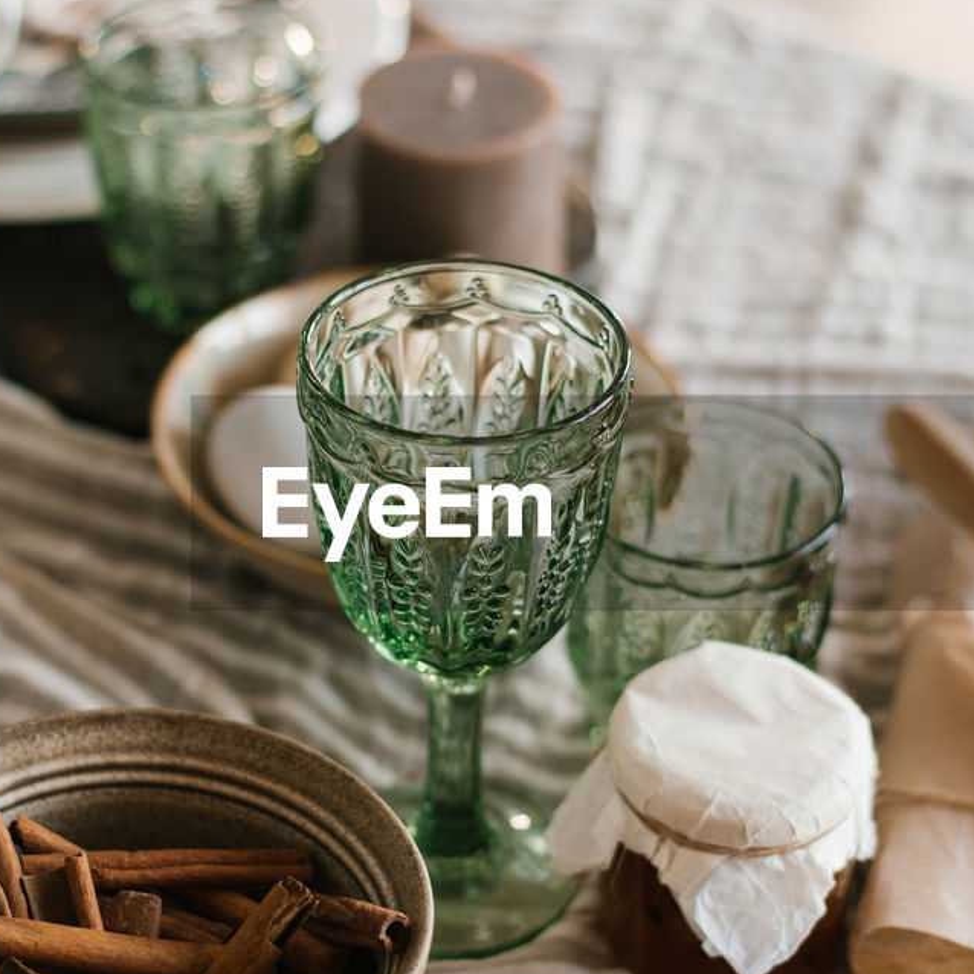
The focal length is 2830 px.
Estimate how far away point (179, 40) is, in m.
0.949
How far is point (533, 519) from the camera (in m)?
0.657
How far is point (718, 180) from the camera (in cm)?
108.3
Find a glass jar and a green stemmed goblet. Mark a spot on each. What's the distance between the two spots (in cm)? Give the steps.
Glass jar: pixel (725, 825), depth: about 66.2 cm
Green stemmed goblet: pixel (461, 530), depth: about 65.6 cm
Gap in the image plane: about 9.3 cm
Depth gap = 66.2 - 65.6 = 0.6 cm
Total distance = sqrt(gap in the image plane^2 + depth gap^2) = sqrt(9.3^2 + 0.6^2) = 9.3 cm
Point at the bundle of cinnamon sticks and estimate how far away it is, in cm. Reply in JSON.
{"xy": [122, 944], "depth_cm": 64.2}
